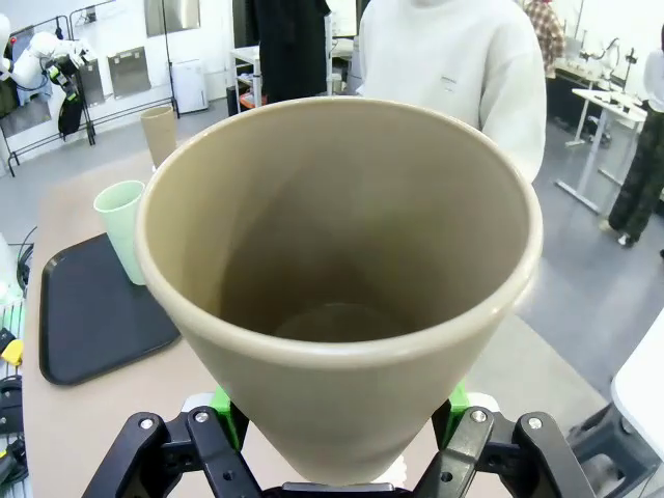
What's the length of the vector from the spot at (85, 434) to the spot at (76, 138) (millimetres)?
My estimate is 4138 mm.
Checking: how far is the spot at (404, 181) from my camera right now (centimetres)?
That's 11.0 cm.
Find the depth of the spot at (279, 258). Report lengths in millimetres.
Roughly 131 mm from the viewpoint.
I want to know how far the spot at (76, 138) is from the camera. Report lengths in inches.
Looks like 128.9 in.
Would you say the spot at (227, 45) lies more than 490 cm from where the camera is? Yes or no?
no
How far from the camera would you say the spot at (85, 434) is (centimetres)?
The camera is 37.2 cm from the spot at (85, 434).
